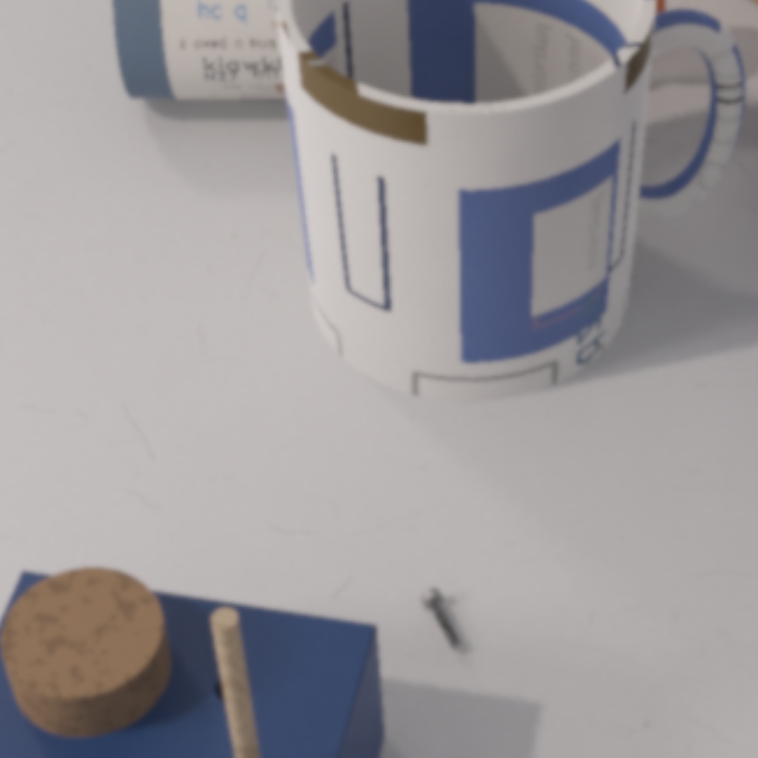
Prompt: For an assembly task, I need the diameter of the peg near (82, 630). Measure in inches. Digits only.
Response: 1.4

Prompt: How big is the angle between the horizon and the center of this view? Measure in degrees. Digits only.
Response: 47

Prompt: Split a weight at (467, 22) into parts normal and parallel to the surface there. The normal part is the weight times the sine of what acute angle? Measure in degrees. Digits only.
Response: 1

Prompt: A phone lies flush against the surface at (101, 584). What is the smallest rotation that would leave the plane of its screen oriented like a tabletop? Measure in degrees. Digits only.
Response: 0

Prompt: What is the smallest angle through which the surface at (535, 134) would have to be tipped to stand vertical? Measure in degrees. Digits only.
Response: 0

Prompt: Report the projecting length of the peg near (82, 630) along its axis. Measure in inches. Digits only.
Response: 0.6

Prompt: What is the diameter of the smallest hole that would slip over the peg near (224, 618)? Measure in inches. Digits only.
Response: 0.2

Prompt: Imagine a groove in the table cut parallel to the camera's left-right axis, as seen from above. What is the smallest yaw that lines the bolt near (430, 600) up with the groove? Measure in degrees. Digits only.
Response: 68

